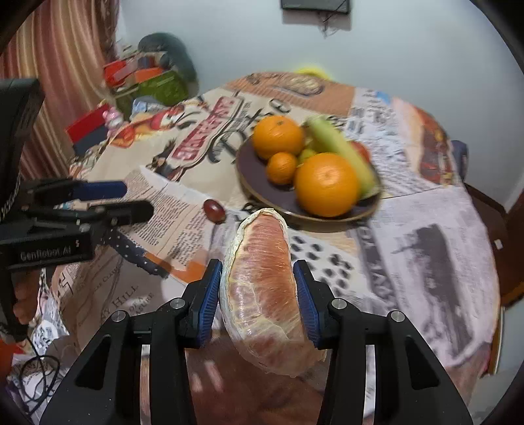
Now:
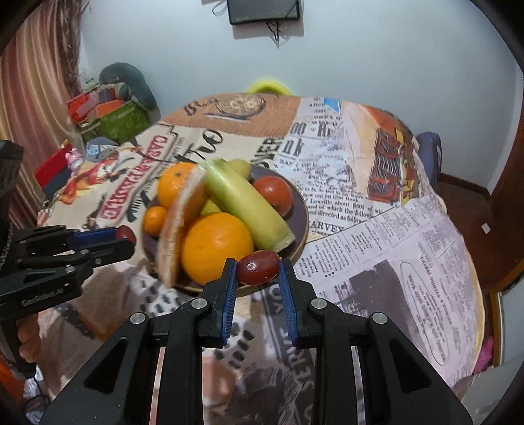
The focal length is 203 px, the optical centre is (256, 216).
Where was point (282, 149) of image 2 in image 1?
[347, 127]
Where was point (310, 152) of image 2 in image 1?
[371, 134]
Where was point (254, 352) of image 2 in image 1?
[353, 281]
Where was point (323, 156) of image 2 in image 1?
[382, 138]
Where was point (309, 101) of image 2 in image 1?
[363, 91]
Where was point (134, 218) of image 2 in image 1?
[217, 160]
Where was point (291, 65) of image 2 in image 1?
[336, 56]
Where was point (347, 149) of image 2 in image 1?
[400, 136]
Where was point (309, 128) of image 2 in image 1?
[366, 114]
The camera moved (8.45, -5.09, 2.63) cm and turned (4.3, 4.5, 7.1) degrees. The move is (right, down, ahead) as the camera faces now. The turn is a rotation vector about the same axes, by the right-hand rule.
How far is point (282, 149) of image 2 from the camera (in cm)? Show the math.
In image 1: (347, 127)
Lens distortion: too large to triangulate
Estimated depth ≈ 34.0 cm
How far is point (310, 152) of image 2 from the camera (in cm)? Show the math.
In image 1: (371, 134)
Lens distortion: too large to triangulate
Estimated depth ≈ 33.0 cm
